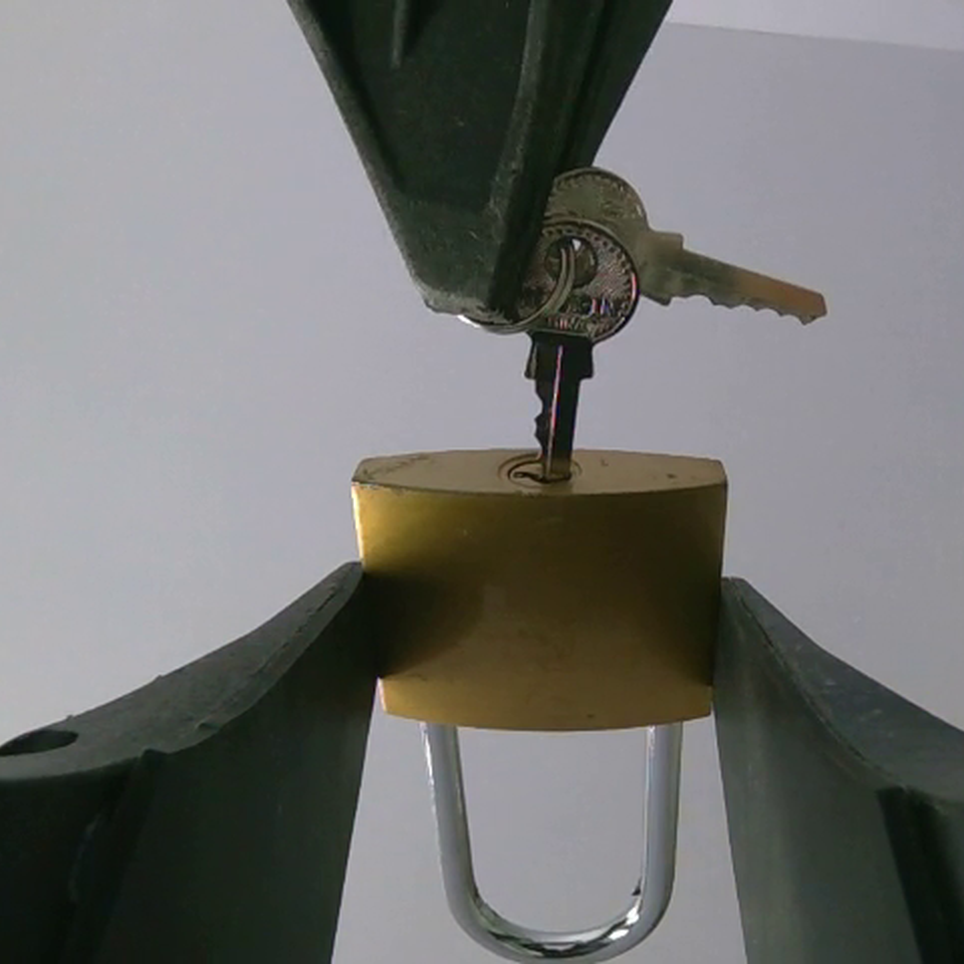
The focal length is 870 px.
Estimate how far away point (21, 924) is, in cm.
5.5
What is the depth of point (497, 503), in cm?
12.5
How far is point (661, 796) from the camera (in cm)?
16.1
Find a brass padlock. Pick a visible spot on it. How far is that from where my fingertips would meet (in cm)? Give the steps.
Where the fingertips would meet: pixel (554, 589), depth: about 14.9 cm
Brass padlock: pixel (541, 591), depth: about 12.8 cm
Ahead = object depth - fingertip depth = 12.8 - 14.9 = -2.1 cm
Right of the fingertips: about -0.1 cm
Down from the fingertips: about -0.2 cm
Straight-line distance = sqrt(ahead^2 + right^2 + down^2) = sqrt((-2.1)^2 + (-0.1)^2 + (-0.2)^2) = 2.1 cm
